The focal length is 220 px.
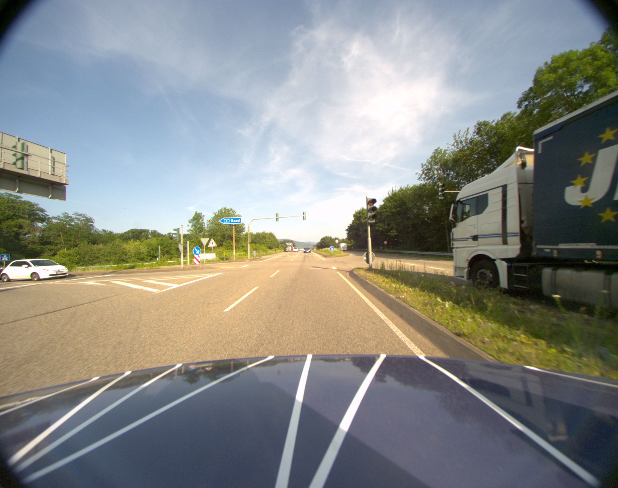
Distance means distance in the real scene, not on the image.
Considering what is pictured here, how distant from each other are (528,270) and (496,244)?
1018mm

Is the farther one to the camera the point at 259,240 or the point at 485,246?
the point at 259,240

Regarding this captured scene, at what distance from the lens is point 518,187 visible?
17.9 feet

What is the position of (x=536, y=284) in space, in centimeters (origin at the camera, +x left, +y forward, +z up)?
(-524, 503, -89)

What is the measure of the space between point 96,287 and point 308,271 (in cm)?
1128

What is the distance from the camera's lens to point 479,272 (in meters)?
6.56

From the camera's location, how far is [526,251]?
5.57 m

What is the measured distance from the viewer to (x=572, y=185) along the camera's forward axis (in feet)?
13.8

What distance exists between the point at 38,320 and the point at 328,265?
48.1 ft

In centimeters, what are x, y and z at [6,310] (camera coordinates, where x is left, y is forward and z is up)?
(998, 712, -209)

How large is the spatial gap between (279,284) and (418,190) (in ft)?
101

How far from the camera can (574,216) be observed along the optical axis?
4224 millimetres

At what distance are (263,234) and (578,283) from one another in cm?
7713

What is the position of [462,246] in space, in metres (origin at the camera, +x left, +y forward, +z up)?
(-5.07, 7.24, 0.02)

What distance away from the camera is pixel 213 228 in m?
44.9

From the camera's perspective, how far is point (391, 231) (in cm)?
4670

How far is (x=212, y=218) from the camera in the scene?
50.1 meters

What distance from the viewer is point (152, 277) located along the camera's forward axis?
577 inches

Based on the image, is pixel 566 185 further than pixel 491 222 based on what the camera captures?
No

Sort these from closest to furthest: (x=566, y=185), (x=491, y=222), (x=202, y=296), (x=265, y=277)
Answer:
(x=566, y=185), (x=491, y=222), (x=202, y=296), (x=265, y=277)

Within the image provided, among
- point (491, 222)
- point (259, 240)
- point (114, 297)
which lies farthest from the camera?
point (259, 240)

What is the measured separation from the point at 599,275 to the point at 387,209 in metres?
44.2
